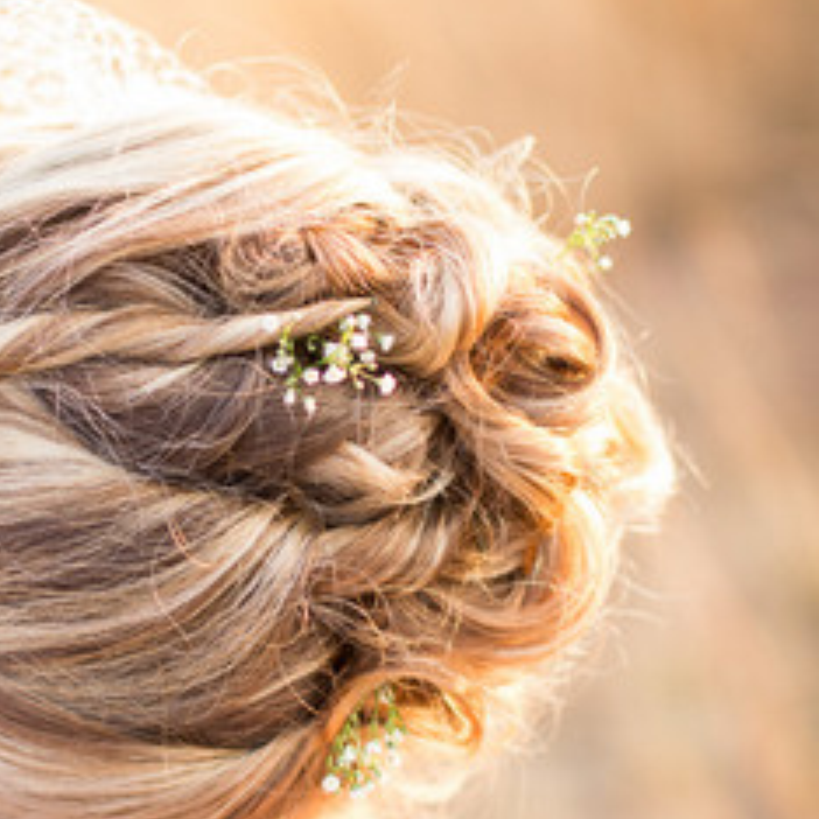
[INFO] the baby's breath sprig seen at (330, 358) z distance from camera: 63 centimeters
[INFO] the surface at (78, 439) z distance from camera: 62 centimeters
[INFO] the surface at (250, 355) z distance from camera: 63 centimeters
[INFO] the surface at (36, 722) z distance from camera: 61 centimeters
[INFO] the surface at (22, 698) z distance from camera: 61 centimeters
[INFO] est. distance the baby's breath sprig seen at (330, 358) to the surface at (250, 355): 2 centimeters
